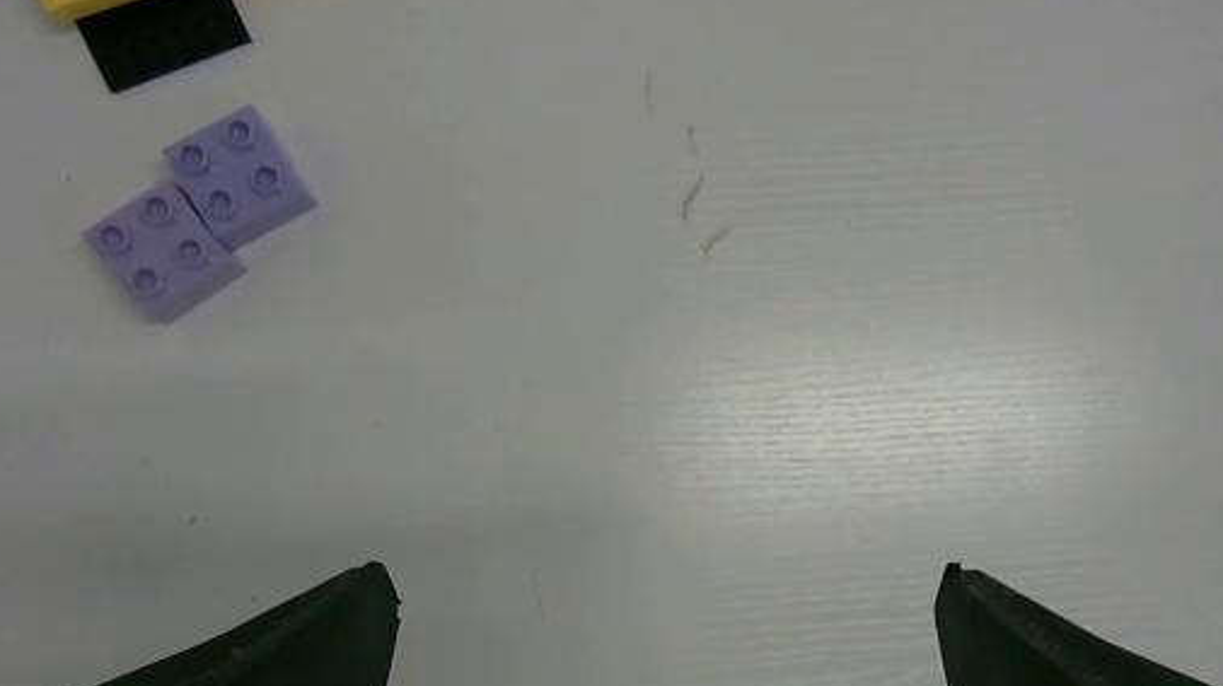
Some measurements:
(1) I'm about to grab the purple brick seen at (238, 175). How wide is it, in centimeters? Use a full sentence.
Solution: Edge to edge, the purple brick seen at (238, 175) spans 3.1 cm.
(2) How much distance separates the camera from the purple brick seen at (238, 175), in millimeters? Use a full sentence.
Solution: The purple brick seen at (238, 175) is at a depth of 296 mm.
